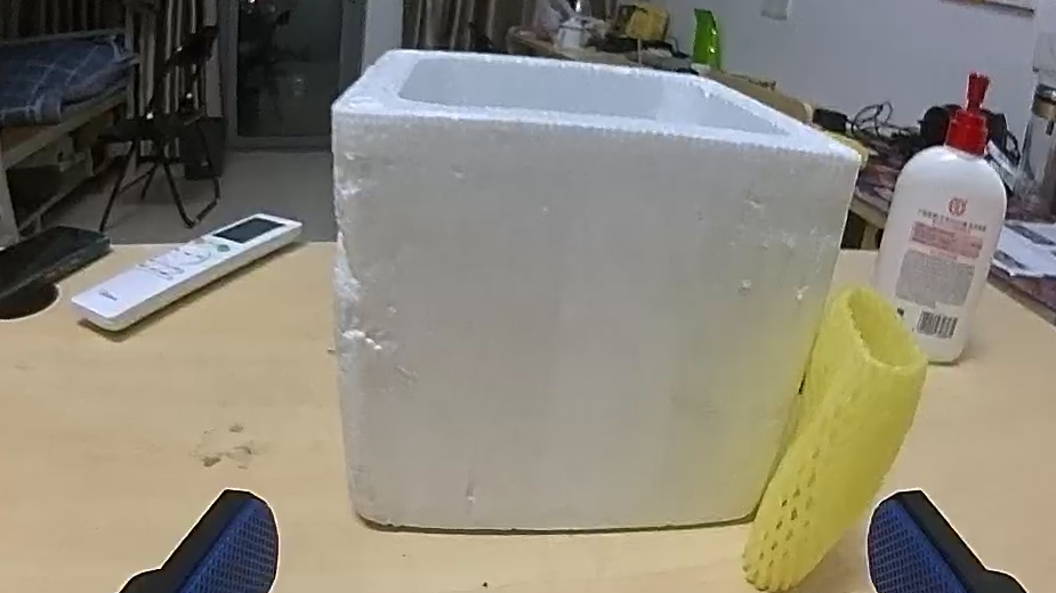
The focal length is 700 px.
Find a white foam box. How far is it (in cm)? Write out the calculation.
Position in the image: (567, 319)
Edge pixels: (333, 291), (827, 291)
Span in the image = 827 - 333 = 494 px
Physical span: about 16.7 cm
Depth = focal length * physical span / span in the image = 700 * 16.7 / 494 = 23.7 cm
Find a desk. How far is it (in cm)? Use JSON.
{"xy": [31, 468], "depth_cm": 24.1}
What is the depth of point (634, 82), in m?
0.355
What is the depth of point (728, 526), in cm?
28.0
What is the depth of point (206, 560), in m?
0.083
